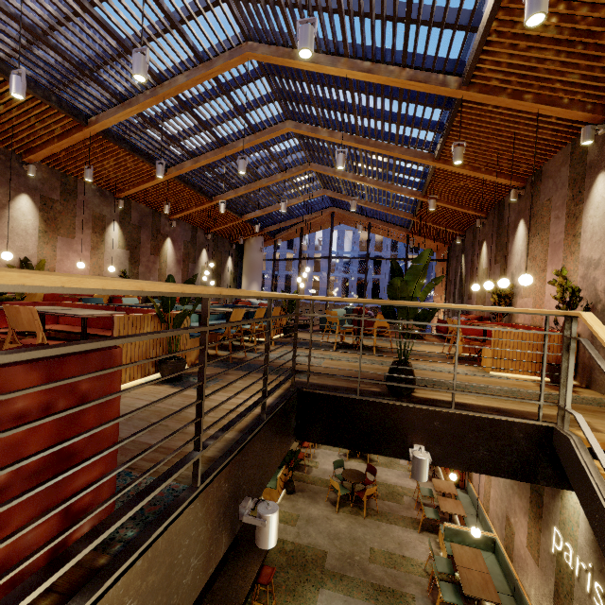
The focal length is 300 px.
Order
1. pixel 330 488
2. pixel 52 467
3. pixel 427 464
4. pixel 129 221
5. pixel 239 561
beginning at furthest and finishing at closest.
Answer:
pixel 129 221 > pixel 330 488 > pixel 239 561 > pixel 427 464 > pixel 52 467

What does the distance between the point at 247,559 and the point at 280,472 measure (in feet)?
12.1

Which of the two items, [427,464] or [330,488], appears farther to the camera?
[330,488]

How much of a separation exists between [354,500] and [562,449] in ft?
27.6

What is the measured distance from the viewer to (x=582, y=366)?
4742mm

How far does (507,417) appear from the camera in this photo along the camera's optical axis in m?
3.09

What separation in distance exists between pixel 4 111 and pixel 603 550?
10916mm

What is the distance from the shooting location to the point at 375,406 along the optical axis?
3398mm

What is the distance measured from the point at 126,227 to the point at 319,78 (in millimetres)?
8160

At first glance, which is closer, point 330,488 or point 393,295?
point 393,295

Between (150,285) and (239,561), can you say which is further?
(239,561)

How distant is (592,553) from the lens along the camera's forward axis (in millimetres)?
4285

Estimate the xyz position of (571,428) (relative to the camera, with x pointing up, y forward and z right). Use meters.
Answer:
(-1.23, 2.94, 2.62)

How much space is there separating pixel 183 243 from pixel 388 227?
1014cm

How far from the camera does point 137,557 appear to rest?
1.25 metres

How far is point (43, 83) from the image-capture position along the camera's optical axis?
5934mm

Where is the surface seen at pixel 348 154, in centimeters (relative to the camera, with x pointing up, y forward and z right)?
(490, 1002, 152)

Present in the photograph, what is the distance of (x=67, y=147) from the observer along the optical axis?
7770 millimetres

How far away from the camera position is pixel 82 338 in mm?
3723

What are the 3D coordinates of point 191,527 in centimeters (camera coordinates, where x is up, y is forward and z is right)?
(-119, 160, -59)

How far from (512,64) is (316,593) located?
10.3 metres

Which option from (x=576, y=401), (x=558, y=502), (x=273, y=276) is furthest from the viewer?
(x=273, y=276)

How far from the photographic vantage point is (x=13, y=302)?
4266 mm
